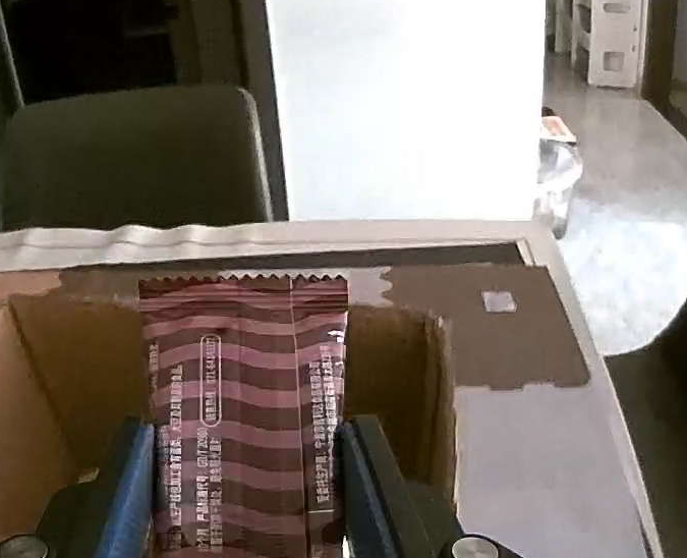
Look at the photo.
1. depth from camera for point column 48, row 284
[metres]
around 0.597m
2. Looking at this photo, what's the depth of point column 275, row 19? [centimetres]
around 126.1cm
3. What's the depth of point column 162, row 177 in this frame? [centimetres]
around 76.9cm
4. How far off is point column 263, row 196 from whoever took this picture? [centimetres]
around 78.0cm
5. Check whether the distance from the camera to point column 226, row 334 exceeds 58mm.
yes
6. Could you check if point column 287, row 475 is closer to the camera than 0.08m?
no
